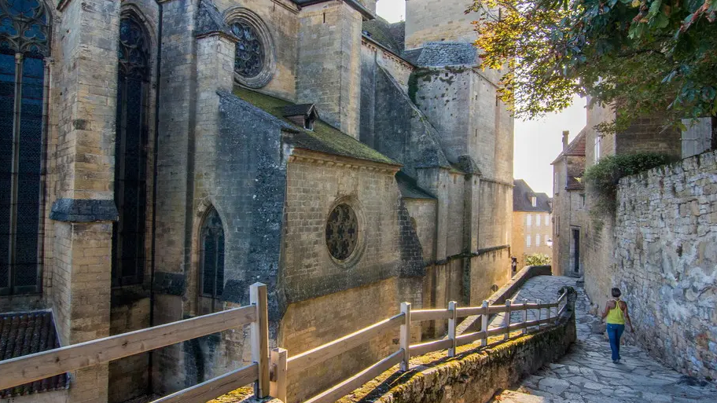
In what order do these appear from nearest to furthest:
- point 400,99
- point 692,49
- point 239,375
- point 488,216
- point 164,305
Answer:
1. point 239,375
2. point 692,49
3. point 164,305
4. point 400,99
5. point 488,216

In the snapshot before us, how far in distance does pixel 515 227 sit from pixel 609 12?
128 feet

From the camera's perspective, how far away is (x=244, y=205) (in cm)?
961

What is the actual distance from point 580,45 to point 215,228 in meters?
7.96

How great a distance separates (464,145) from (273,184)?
12.4m

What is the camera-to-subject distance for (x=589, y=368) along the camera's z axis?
788 cm

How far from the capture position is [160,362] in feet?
35.1

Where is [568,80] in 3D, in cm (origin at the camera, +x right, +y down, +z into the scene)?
(373, -215, 826)

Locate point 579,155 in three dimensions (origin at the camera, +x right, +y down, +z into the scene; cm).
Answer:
(1085, -224, 2290)

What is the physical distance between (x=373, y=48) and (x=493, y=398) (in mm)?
14724

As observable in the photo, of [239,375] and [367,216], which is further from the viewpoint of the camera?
[367,216]

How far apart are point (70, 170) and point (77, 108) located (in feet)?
3.83

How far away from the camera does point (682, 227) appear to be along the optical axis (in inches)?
301

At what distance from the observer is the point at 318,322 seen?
33.6ft

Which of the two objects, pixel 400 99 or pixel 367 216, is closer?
pixel 367 216

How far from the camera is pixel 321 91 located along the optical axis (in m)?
14.5

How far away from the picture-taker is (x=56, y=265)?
9365 millimetres

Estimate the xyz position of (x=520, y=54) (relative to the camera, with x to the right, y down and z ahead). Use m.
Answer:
(3.19, -2.90, 9.20)

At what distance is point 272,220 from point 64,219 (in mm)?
3644

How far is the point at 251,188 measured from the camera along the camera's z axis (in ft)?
31.4

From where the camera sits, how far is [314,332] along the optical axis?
10.1m

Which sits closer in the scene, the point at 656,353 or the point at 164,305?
the point at 656,353

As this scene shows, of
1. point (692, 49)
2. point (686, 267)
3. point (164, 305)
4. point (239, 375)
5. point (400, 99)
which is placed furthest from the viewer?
point (400, 99)
